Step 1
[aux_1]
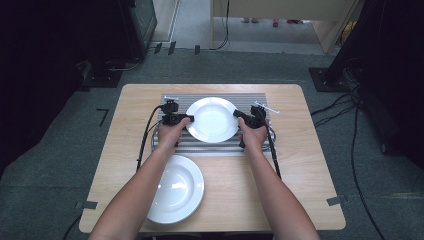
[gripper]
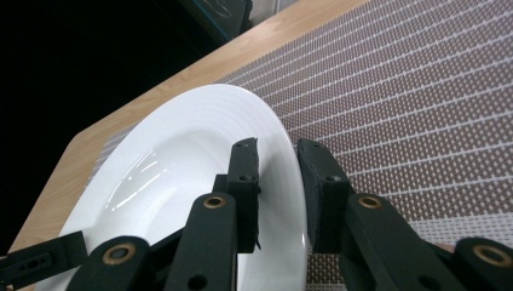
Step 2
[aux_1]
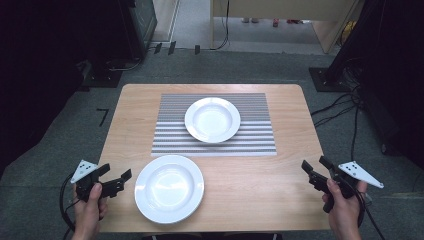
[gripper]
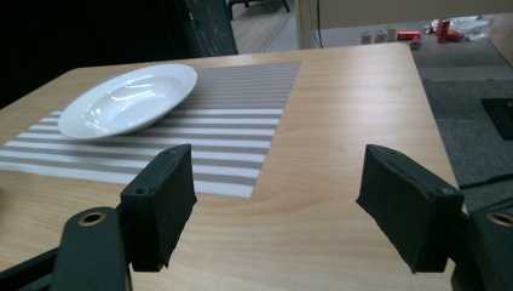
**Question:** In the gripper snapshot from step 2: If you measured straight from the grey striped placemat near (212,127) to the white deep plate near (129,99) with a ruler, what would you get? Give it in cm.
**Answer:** It comes to 19.7 cm.

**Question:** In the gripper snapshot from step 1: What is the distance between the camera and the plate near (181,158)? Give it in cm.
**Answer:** I'd say 18.9 cm.

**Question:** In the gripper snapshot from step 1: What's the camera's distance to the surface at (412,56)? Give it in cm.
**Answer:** It's 14.0 cm away.

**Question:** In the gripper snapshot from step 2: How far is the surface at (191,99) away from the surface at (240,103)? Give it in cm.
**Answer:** ~9.1 cm

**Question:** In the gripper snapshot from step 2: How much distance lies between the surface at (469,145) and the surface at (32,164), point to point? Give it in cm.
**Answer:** They're about 146.3 cm apart.

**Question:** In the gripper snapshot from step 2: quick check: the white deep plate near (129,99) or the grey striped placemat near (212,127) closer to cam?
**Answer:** Closer: the grey striped placemat

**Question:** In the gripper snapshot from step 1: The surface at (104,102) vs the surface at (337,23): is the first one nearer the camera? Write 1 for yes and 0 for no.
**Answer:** 0

